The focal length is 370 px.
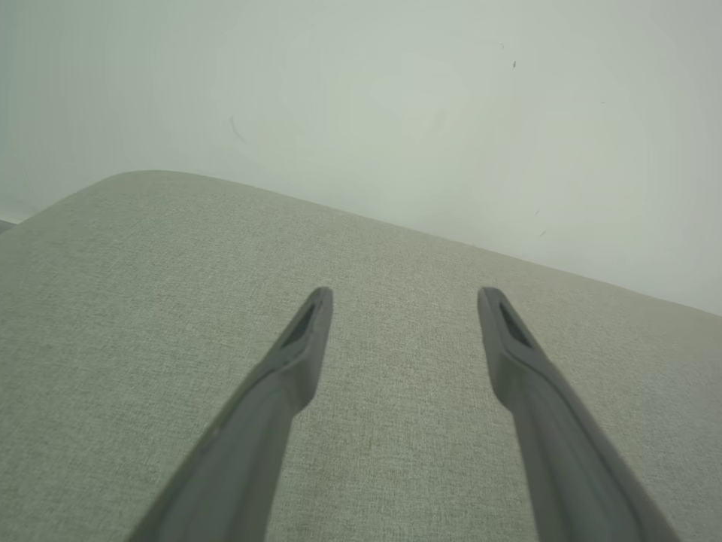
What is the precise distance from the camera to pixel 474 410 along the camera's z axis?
10.07 inches

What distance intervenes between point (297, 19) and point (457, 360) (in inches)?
20.27

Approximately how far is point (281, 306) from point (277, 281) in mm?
32

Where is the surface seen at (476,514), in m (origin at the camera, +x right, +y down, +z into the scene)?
(0.066, 0.142, 0.207)

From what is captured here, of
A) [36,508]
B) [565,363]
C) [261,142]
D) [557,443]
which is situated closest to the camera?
[557,443]

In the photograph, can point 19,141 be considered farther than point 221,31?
Yes

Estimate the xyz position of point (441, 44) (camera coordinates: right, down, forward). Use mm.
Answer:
(115, -331, 511)

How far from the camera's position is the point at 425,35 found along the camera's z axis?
507 mm

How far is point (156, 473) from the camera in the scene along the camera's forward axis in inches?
7.66

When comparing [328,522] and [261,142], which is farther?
[261,142]

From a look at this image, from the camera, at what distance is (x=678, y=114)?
52.4cm

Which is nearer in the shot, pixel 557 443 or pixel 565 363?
pixel 557 443

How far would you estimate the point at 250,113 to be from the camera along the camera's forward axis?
1.939 ft

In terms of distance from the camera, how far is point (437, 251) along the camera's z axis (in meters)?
0.445

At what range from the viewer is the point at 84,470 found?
190 mm

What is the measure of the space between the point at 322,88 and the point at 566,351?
496mm

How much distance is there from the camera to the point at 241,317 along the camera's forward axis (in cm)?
28.2

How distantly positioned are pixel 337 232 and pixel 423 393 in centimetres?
21.9

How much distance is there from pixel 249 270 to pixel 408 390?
16.9 cm

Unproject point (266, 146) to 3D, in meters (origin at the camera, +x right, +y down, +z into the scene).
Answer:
(-0.157, -0.207, 0.617)

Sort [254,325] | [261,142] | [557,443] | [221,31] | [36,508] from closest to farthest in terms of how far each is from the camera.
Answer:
[557,443] < [36,508] < [254,325] < [221,31] < [261,142]

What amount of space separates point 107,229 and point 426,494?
34.0 cm

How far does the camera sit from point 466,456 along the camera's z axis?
23.0cm
